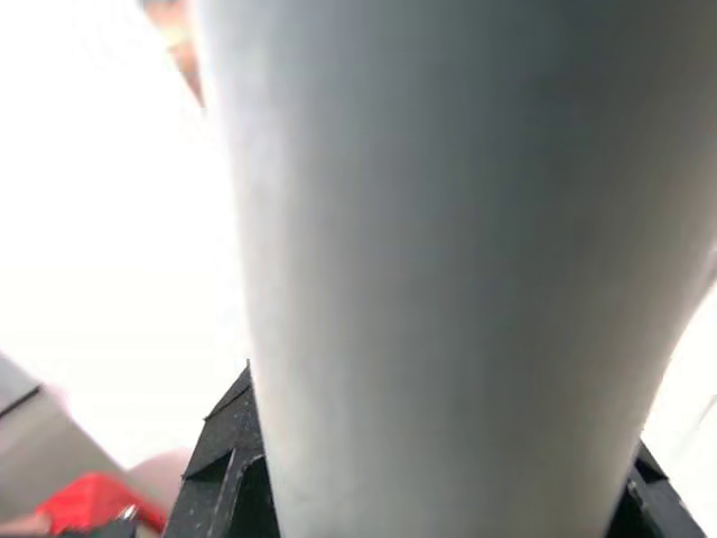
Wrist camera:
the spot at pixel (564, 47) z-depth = 4.2 centimetres
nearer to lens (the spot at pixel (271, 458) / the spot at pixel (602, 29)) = the spot at pixel (602, 29)
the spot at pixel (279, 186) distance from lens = 4.9 centimetres
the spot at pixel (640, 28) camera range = 4.2 centimetres
